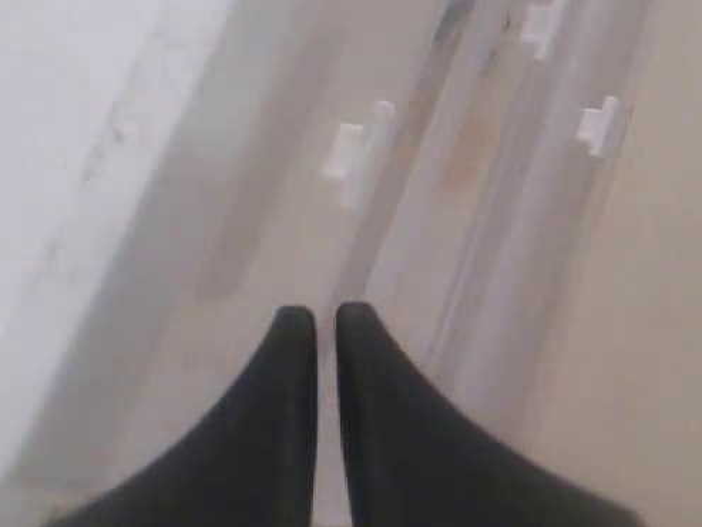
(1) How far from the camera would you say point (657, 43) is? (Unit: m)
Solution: 0.352
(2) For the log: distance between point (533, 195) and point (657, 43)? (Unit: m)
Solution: 0.111
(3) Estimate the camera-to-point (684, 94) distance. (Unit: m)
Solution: 0.336
